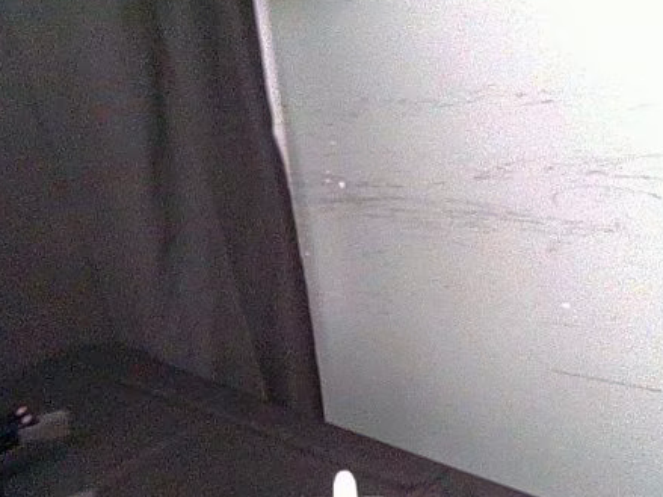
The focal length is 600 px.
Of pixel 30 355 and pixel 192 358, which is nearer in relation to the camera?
pixel 30 355

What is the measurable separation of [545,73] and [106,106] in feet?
1.830

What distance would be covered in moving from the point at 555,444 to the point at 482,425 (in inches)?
4.05

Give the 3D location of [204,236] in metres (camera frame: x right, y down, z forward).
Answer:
(-0.196, -0.018, 0.918)

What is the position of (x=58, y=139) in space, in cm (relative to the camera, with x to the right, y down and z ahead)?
(-36.6, -14.5, 79.0)

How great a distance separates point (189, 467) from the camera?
1.784ft

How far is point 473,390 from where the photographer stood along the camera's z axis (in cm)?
84.2

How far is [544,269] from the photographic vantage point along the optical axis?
0.729 metres

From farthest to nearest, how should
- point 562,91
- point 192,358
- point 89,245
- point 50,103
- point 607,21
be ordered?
point 192,358, point 89,245, point 50,103, point 562,91, point 607,21

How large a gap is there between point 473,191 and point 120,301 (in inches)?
21.13

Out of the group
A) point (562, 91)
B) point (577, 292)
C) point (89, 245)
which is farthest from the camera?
point (89, 245)

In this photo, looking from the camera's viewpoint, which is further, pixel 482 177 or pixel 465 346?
pixel 465 346

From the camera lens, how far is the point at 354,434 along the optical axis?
0.560 m

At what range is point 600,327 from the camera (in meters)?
0.704

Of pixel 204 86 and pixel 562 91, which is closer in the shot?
pixel 562 91

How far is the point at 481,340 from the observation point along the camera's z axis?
810mm

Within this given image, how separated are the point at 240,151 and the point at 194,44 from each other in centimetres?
16.0

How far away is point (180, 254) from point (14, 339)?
0.263 metres

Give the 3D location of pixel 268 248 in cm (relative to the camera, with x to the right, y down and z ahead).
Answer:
(-9.9, 0.1, 93.1)

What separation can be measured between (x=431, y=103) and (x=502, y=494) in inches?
18.91

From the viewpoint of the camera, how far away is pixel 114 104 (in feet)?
2.681

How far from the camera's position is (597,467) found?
757 millimetres

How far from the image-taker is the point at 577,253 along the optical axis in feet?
2.294
